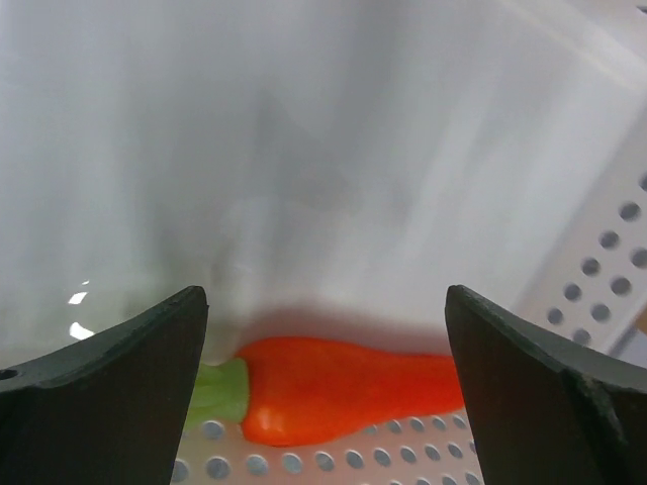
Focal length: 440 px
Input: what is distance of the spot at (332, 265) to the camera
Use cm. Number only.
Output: 17.7
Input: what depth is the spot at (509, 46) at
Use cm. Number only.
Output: 15.2
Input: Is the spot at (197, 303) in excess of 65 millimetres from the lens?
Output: yes
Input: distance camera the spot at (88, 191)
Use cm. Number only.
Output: 13.2
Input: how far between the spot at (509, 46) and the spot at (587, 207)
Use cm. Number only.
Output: 9.8
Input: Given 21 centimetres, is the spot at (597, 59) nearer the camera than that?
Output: yes
